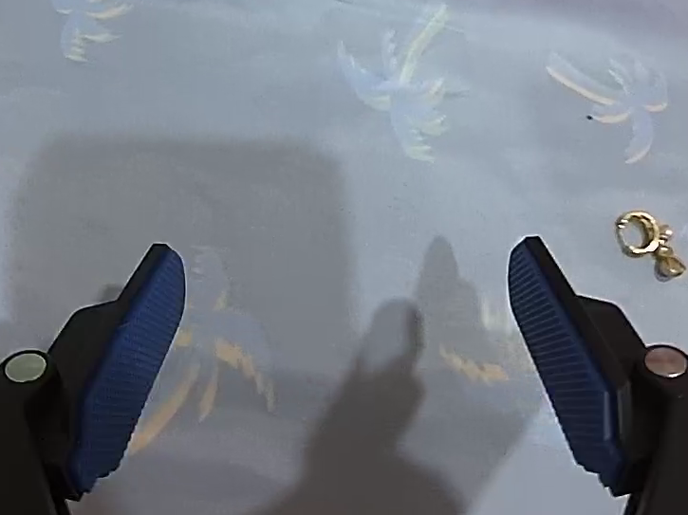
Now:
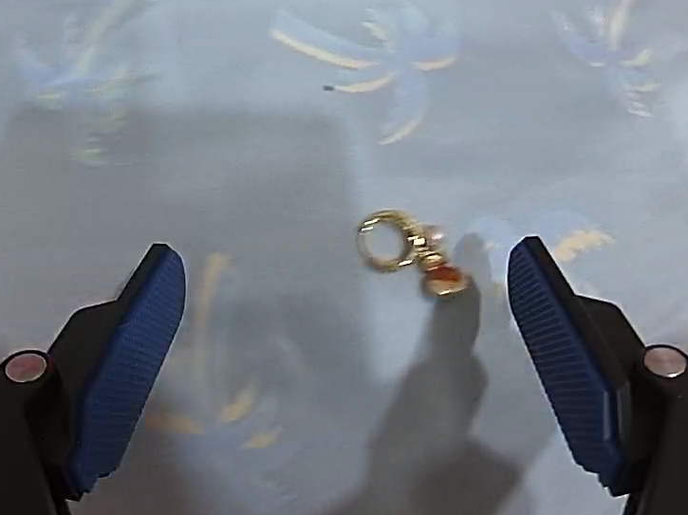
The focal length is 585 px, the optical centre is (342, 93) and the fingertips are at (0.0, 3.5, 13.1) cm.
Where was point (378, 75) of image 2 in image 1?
[620, 111]
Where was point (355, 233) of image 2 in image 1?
[615, 227]
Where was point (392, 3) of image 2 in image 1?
[626, 57]
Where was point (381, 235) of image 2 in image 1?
[631, 230]
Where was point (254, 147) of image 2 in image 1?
[541, 157]
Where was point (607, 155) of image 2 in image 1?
out of view
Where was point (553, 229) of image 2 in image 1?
out of view
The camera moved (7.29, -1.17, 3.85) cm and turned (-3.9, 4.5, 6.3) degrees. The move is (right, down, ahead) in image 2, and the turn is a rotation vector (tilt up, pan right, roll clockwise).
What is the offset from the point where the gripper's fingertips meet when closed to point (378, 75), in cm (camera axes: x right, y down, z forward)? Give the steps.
In image 1: (620, 111)
Lens distortion: too large to triangulate
Depth by eye: about 15.8 cm
Right of the camera = (x - centre x) * depth / focal length = (378 - 342) * 15.8 / 585 = 1.0 cm
Down from the camera = (y - centre y) * depth / focal length = (75 - 93) * 15.8 / 585 = -0.5 cm
Offset = (right, down, depth) - fingertips = (1.0, -0.5, 15.8) - (0.0, 3.5, 13.1) = (1.0, -4.0, 2.7) cm
Is that point where the fingertips would close? no
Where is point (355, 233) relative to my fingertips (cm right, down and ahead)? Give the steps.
In image 1: (615, 227)
Lens distortion: too large to triangulate
Depth by eye: about 13.7 cm
Right of the camera = (x - centre x) * depth / focal length = (355 - 342) * 13.7 / 585 = 0.3 cm
Down from the camera = (y - centre y) * depth / focal length = (233 - 93) * 13.7 / 585 = 3.3 cm
Offset = (right, down, depth) - fingertips = (0.3, 3.3, 13.7) - (0.0, 3.5, 13.1) = (0.3, -0.2, 0.6) cm
Is that point where the fingertips would close? maybe
